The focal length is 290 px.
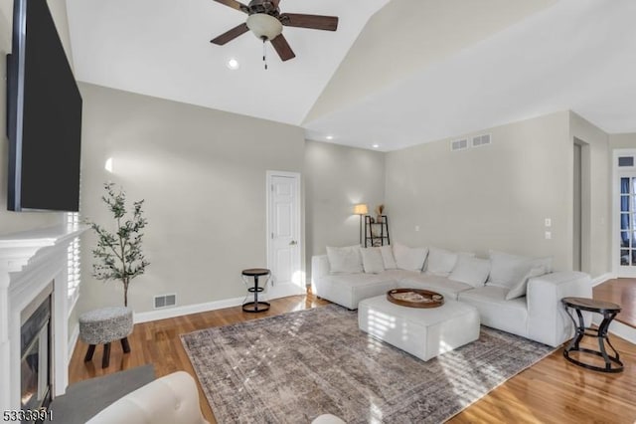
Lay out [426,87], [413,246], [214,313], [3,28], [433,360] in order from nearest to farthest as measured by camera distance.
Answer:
[3,28] < [433,360] < [426,87] < [214,313] < [413,246]

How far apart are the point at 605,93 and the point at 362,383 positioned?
4.55 m

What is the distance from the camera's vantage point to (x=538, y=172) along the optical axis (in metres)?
4.40

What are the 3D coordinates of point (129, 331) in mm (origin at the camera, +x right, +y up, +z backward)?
(-1900, -1208, -2955)

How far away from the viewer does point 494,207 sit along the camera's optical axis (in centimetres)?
493

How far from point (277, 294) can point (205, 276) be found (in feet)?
4.19

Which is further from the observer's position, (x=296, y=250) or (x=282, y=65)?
(x=296, y=250)

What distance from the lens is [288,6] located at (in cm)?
332

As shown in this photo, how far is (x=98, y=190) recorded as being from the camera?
142 inches

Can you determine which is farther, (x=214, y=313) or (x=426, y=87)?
(x=214, y=313)

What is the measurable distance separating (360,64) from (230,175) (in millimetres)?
2466

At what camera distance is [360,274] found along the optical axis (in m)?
4.94

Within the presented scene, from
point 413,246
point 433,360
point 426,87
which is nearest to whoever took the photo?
point 433,360

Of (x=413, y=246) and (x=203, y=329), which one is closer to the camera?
(x=203, y=329)

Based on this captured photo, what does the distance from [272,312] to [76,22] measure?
161 inches

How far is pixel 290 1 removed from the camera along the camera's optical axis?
3271 millimetres

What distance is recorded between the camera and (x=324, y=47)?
382 centimetres

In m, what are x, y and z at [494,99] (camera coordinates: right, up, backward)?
(2.29, 1.46, -3.80)

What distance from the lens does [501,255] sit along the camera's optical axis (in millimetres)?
4242

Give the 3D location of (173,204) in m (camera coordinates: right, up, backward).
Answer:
(-2.03, 0.10, -4.11)

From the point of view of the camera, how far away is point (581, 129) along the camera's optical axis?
4629mm

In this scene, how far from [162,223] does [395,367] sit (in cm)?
339

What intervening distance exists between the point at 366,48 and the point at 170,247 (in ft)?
12.2
